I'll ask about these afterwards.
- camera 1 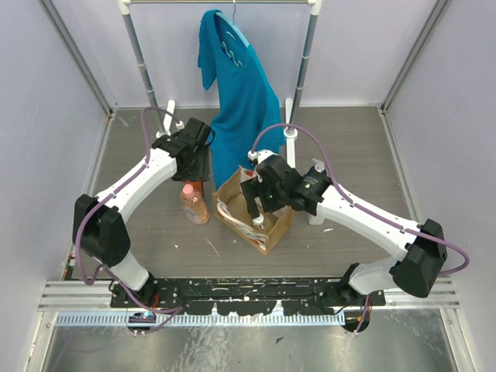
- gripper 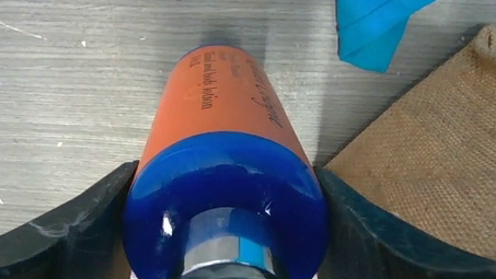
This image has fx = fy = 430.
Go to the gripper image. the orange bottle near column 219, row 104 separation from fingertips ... 2.7 centimeters
